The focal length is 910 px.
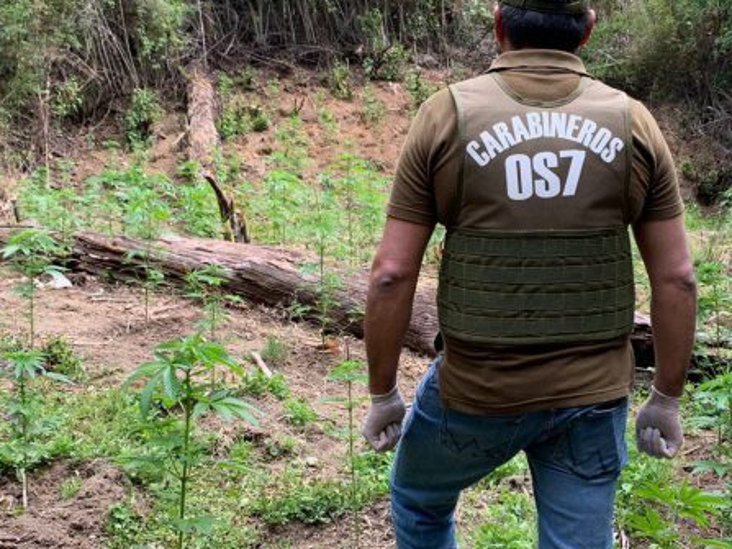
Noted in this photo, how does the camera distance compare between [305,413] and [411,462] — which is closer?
[411,462]

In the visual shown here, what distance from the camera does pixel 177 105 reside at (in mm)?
14401

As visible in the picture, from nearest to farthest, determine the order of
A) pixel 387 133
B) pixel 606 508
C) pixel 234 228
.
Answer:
1. pixel 606 508
2. pixel 234 228
3. pixel 387 133

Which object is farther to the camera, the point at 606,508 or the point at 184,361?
the point at 184,361

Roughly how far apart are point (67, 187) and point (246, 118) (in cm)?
478

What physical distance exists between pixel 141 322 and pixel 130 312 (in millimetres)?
259

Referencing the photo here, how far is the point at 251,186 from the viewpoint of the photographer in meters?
12.1

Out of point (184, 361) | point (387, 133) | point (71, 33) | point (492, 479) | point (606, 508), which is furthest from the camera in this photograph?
point (387, 133)

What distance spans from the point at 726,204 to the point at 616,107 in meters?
11.3

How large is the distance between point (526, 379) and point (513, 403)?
62 millimetres

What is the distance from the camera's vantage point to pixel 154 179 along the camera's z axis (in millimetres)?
8706

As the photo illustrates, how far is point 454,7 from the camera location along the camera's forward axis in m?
17.1

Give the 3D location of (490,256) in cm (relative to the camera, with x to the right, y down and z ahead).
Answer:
(27, -4, 197)

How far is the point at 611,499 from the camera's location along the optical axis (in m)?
2.03

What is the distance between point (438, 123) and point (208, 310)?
3.80 metres

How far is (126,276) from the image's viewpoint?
21.2 feet

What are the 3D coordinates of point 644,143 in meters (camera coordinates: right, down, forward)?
(0.61, -0.29, 1.94)

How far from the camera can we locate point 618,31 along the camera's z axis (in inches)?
643

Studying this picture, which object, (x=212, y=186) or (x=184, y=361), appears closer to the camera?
(x=184, y=361)

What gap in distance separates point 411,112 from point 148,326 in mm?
10506

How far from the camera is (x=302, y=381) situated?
194 inches

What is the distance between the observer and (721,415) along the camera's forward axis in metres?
3.32

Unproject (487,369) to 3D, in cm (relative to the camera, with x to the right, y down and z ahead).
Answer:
(27, 21, 199)
